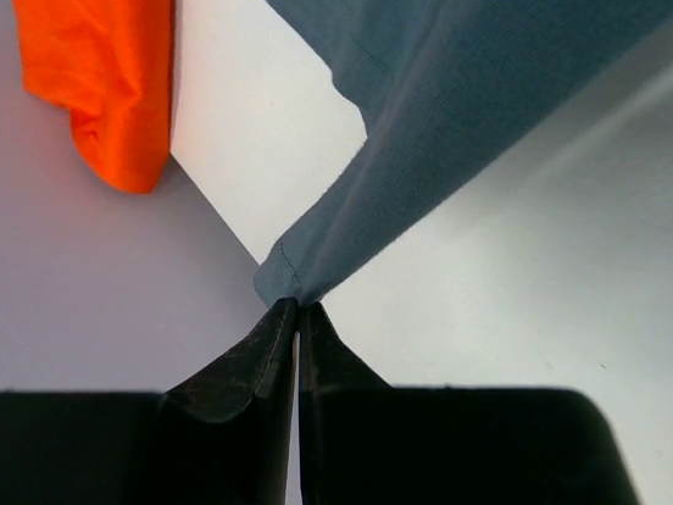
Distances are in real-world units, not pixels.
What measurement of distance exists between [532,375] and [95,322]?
0.32 meters

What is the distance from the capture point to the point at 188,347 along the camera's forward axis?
39.5cm

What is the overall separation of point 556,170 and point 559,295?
5.6 cm

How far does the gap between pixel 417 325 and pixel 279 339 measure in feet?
0.60

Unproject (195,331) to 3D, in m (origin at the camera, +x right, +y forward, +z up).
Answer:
(-0.120, 0.402, -0.067)

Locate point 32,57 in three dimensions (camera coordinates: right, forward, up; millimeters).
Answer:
(-255, 385, 163)

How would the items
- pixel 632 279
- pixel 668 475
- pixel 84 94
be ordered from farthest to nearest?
pixel 84 94
pixel 668 475
pixel 632 279

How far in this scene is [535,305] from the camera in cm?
21.0

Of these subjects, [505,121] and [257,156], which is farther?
[257,156]

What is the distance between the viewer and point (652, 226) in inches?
6.28

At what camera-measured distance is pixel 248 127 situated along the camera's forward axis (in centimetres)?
29.3

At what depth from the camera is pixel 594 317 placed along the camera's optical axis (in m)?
0.19

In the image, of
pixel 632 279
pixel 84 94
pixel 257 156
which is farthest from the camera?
pixel 84 94

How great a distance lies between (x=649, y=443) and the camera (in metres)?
0.20

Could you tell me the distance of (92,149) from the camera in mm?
382

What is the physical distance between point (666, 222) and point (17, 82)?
0.51 m

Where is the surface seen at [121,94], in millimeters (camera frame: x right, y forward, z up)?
(-147, 318, 108)

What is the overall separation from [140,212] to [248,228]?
127 millimetres

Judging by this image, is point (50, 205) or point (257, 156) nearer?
point (257, 156)

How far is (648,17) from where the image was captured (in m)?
0.13

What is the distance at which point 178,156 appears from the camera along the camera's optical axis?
382 mm

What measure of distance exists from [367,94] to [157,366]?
0.28 m

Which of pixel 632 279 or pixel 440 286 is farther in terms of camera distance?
pixel 440 286
